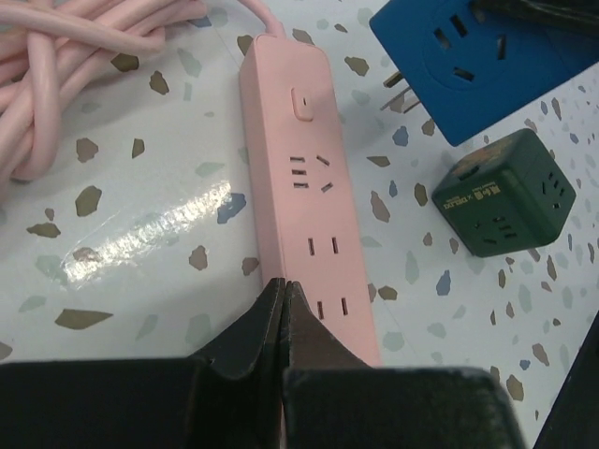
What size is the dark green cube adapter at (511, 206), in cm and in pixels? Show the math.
Physical size ≈ 7.4 cm
Edges: (474, 152), (538, 246)
Size in pixels = sqrt((538 - 474)^2 + (246 - 152)^2) = 114 px
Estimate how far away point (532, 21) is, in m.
0.111
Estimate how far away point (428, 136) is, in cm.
26.5
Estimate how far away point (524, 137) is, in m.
0.220
